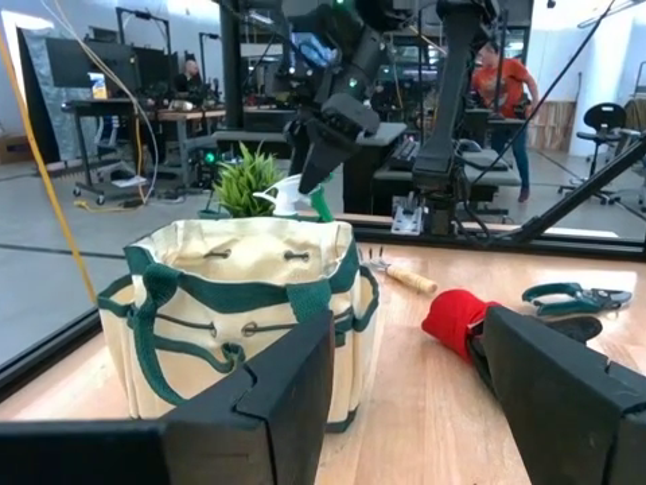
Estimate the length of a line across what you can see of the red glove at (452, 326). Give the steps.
Real span ≈ 5.9 cm
Edges: (444, 345), (469, 293)
Span in pixels = √((469 - 444)² + (345 - 293)²) = 58 px
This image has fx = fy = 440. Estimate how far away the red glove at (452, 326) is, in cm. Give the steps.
Depth = focal length × real span / span in pixels = 440 × 5.9 / 58 = 44.8 cm
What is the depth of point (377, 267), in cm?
64.9
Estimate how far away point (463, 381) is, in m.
0.40
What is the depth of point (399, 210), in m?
0.89
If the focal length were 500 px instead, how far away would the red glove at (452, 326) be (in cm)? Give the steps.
Depth = focal length × real span / span in pixels = 500 × 5.9 / 58 = 50.9 cm
